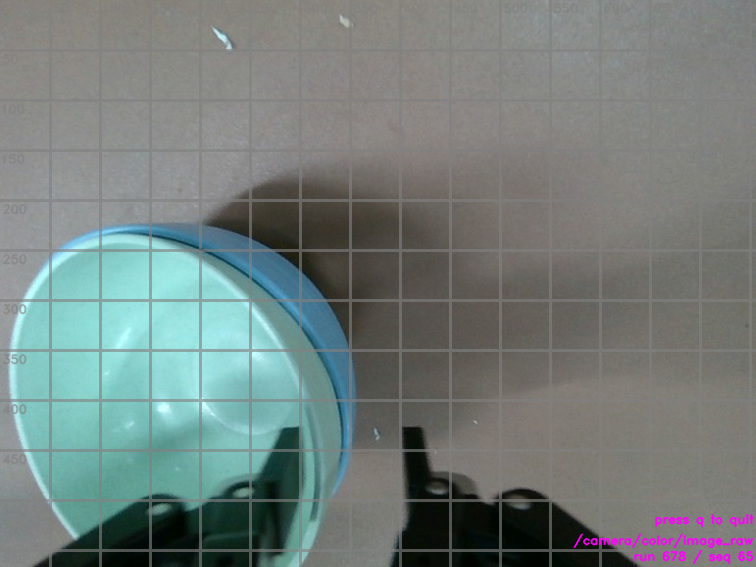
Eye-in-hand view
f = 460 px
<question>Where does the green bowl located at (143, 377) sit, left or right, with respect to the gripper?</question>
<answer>Left.</answer>
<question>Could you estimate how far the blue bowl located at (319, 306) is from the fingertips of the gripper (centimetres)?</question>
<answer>5.3cm.</answer>
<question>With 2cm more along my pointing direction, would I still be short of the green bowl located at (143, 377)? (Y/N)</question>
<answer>Y.</answer>
